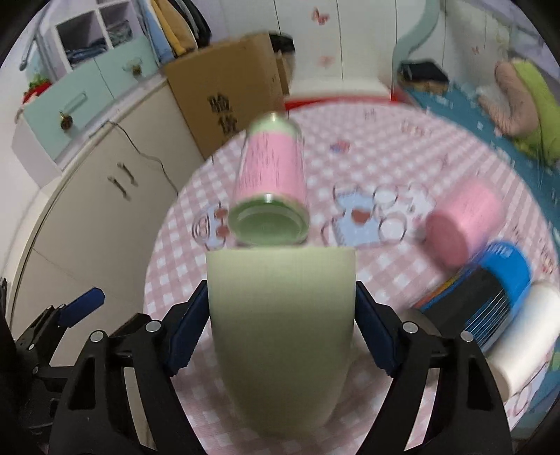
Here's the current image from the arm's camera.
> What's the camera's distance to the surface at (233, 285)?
3.3 inches
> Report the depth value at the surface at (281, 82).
41.5 inches
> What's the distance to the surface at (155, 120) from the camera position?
28.8 inches
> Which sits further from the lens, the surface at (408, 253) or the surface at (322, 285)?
the surface at (408, 253)
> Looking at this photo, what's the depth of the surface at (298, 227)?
6.8 inches
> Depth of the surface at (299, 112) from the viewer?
13.6 inches
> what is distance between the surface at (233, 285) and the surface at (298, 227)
3.8 inches
